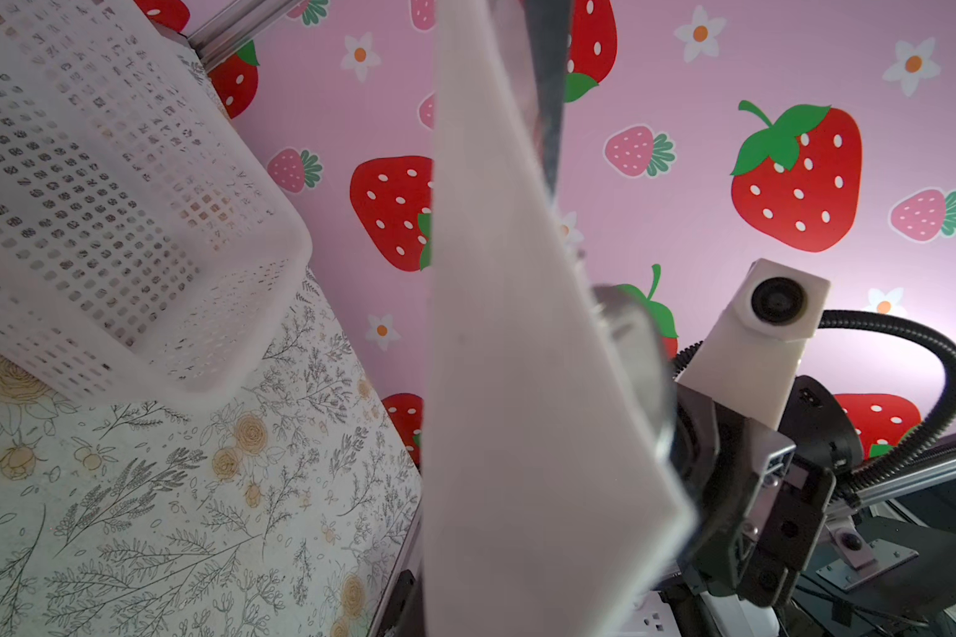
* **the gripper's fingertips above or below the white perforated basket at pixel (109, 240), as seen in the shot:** below
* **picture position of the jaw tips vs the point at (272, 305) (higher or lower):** lower
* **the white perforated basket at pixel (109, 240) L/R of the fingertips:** left
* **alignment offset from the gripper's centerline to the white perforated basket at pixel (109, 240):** left by 32.7 cm; down by 3.0 cm
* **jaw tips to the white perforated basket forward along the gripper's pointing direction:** 29.2 cm
